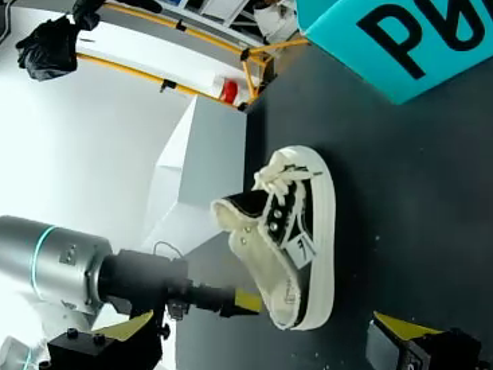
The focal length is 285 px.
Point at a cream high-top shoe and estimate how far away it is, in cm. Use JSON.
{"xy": [291, 237], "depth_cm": 32.6}
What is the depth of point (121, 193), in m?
1.712
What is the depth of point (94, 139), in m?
1.649
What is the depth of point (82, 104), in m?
1.619
